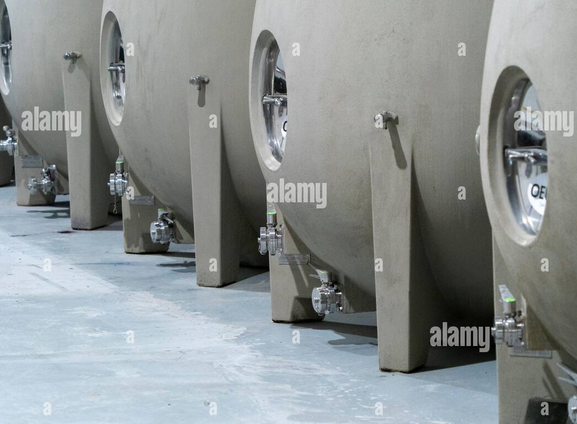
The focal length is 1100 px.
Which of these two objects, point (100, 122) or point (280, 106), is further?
point (100, 122)

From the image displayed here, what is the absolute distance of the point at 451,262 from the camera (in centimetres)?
388

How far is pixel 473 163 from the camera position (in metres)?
3.69

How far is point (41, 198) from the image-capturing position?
28.6 feet

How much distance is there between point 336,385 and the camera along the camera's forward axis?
3.84 meters

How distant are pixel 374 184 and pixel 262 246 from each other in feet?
3.29

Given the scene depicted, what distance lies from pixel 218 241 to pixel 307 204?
4.86 ft

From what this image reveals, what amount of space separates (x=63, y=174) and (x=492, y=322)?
192 inches

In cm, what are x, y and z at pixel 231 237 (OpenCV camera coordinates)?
(-30, 13, 572)

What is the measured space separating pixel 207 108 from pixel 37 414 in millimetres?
2314

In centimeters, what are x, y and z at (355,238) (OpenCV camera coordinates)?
(25, 10, 413)

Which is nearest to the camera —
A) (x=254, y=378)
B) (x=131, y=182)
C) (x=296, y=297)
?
(x=254, y=378)

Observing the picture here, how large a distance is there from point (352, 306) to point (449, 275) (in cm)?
65

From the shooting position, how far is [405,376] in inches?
155

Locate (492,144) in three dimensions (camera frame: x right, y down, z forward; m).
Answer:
(0.57, -0.19, 3.07)

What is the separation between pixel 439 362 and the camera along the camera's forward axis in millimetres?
4113

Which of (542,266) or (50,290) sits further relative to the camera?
(50,290)

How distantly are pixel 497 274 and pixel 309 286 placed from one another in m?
1.64

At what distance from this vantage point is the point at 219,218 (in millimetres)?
5639

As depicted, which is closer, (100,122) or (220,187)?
(220,187)

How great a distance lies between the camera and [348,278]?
175 inches

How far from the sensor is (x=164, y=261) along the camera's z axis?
639 centimetres

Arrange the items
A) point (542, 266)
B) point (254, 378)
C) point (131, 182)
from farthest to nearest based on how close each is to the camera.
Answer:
point (131, 182)
point (254, 378)
point (542, 266)
